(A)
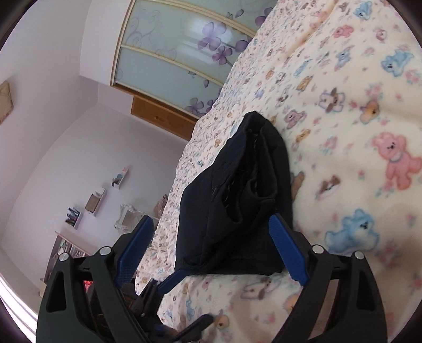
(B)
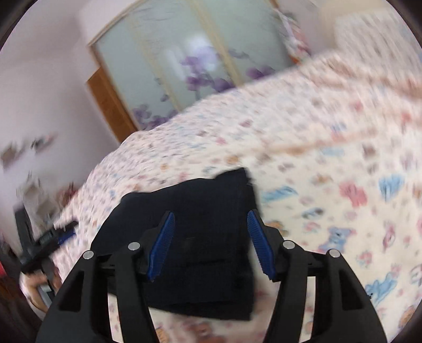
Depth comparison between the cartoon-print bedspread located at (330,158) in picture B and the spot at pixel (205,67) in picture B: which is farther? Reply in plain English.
Between the cartoon-print bedspread located at (330,158) in picture B and the spot at pixel (205,67) in picture B, the more distant from the lens is the spot at pixel (205,67) in picture B.
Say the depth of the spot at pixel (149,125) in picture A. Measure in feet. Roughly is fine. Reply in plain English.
The camera is separated from the spot at pixel (149,125) in picture A by 11 feet.
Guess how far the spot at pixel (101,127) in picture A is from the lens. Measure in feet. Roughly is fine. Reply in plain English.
In camera coordinates, the spot at pixel (101,127) in picture A has a depth of 9 feet.
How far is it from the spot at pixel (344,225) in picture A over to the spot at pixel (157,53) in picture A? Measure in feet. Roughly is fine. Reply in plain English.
The distance separating the spot at pixel (344,225) in picture A and the spot at pixel (157,53) in picture A is roughly 8 feet.
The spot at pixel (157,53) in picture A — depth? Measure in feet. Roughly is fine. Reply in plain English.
Relative to the camera, the spot at pixel (157,53) in picture A sits at a depth of 6 feet.
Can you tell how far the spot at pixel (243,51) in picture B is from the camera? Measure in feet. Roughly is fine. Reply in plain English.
Judging by eye, the spot at pixel (243,51) in picture B is 5 feet from the camera.
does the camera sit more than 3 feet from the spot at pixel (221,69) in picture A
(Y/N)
Y.
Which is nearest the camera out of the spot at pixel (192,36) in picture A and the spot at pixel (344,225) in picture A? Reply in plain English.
Looking at the spot at pixel (192,36) in picture A and the spot at pixel (344,225) in picture A, the camera sits closer to the spot at pixel (344,225) in picture A.
